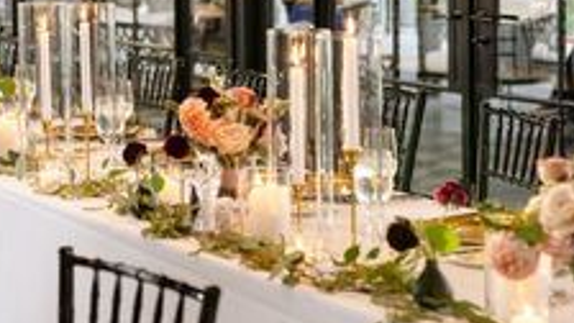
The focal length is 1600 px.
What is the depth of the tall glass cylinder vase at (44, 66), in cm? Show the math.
Opposite edges: (46, 1), (46, 130)
Real size ≈ 33.0 cm
Size in the image = 130 - 1 = 129 px
Distance from the camera = focal length · real size / size in the image = 1600 · 33.0 / 129 = 409.3 cm
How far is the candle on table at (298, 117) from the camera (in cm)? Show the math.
Opposite edges: (297, 53), (297, 184)
Real size ≈ 26.3 cm
Size in the image = 184 - 53 = 131 px
Distance from the camera = focal length · real size / size in the image = 1600 · 26.3 / 131 = 321.2 cm
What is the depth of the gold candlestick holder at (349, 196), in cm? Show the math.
Opposite edges: (349, 150), (348, 244)
Real size ≈ 18.9 cm
Size in the image = √((349 - 348)² + (244 - 150)²) = 94 px
Distance from the camera = focal length · real size / size in the image = 1600 · 18.9 / 94 = 321.7 cm
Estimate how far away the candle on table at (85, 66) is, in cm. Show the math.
Opposite edges: (84, 19), (87, 115)
Real size ≈ 24.4 cm
Size in the image = √((87 - 84)² + (115 - 19)²) = 96 px
Distance from the camera = focal length · real size / size in the image = 1600 · 24.4 / 96 = 406.7 cm
